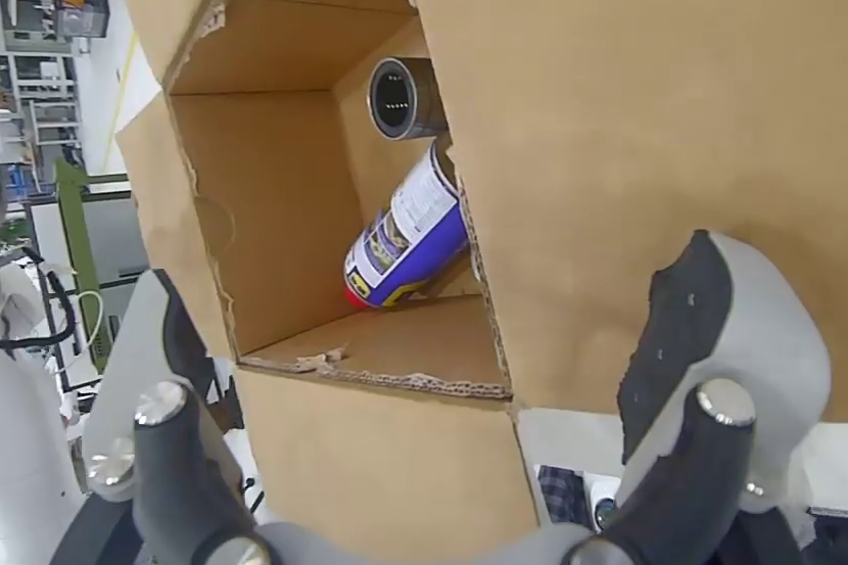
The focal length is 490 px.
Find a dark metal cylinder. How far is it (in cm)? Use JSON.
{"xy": [401, 101], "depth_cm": 32.3}
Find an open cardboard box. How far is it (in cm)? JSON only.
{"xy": [672, 28], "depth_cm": 11.5}
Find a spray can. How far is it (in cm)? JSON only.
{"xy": [409, 231], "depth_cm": 33.9}
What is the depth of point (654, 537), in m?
0.061
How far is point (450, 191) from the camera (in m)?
0.300
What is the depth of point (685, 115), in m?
0.117
